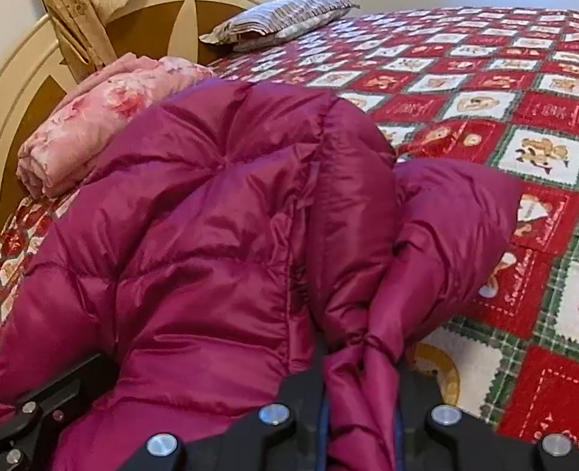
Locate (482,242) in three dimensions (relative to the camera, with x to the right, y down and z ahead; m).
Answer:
(0.071, 0.002, 0.122)

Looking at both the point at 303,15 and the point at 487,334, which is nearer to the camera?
the point at 487,334

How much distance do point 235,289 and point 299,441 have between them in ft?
0.250

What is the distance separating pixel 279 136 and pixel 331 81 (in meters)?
0.447

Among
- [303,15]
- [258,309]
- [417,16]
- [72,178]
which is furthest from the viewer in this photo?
[303,15]

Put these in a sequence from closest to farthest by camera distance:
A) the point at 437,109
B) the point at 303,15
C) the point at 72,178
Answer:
1. the point at 437,109
2. the point at 72,178
3. the point at 303,15

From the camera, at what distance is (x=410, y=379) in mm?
86

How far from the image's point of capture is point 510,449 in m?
0.057

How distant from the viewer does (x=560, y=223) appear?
19.0 cm

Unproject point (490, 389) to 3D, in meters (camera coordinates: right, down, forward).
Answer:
(0.089, 0.070, 0.138)

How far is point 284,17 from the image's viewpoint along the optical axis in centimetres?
102.3

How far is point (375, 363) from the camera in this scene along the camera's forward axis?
0.093m

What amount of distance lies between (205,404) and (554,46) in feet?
2.189

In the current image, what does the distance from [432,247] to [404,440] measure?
0.071m

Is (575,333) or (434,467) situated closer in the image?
(434,467)

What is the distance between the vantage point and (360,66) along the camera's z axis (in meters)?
0.568

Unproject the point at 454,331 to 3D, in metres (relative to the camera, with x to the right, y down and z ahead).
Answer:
(0.083, 0.049, 0.168)

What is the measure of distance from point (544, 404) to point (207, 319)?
150 millimetres

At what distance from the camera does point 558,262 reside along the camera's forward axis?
0.169m

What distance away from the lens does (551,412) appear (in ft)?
0.380

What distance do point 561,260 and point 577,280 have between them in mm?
18

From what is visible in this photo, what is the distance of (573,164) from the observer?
8.94 inches

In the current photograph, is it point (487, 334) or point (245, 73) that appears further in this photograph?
point (245, 73)
